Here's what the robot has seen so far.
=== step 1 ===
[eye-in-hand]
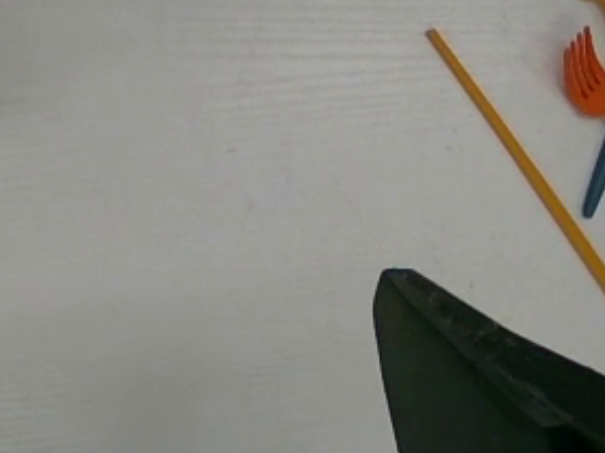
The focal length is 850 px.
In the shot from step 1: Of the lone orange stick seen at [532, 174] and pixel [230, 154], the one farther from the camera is the lone orange stick seen at [532, 174].
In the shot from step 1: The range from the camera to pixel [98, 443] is 14 inches.
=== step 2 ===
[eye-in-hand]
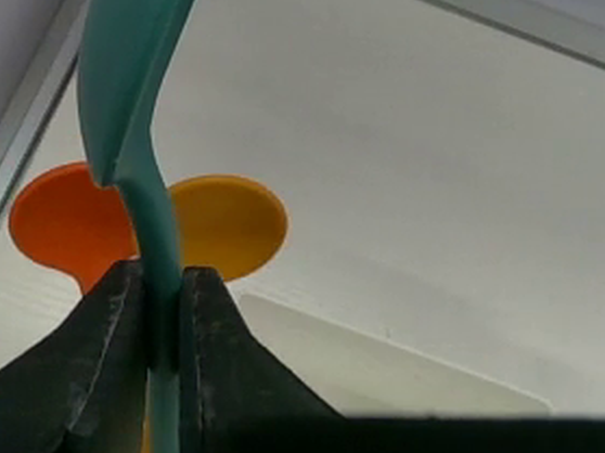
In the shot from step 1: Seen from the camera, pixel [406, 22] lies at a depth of 15 inches.
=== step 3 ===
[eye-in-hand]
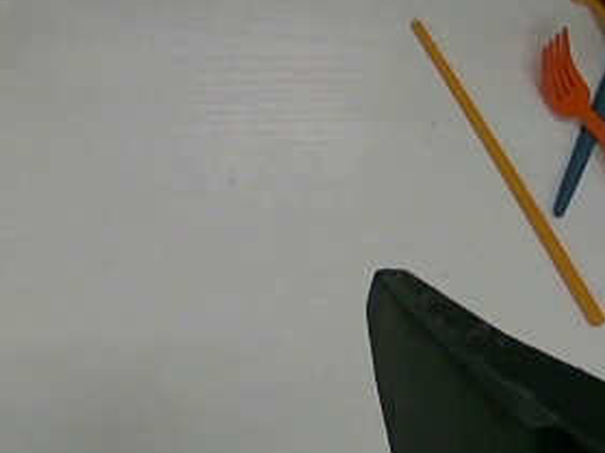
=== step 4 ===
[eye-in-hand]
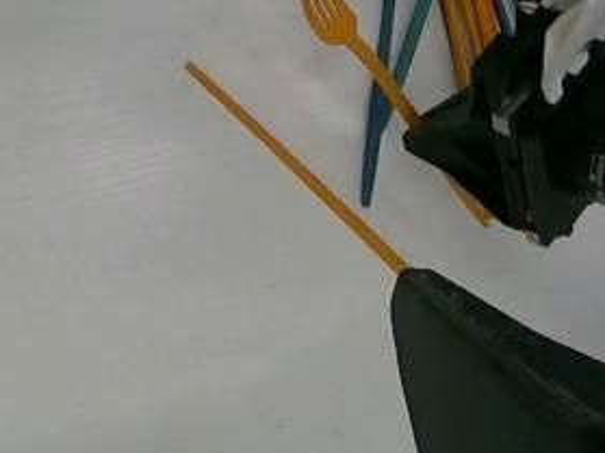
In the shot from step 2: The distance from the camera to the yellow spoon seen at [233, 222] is 9 inches.
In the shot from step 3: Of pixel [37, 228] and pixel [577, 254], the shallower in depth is pixel [37, 228].
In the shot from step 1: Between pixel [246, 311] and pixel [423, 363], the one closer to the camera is pixel [423, 363].
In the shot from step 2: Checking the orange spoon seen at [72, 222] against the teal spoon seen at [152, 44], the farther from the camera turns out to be the orange spoon.
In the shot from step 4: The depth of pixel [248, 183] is 17 inches.
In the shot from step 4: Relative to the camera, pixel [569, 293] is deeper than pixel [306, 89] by 3 inches.
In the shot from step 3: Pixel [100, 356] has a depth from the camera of 14 inches.
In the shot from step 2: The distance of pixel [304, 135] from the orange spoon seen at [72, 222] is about 9 inches.
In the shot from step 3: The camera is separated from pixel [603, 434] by 3 inches.
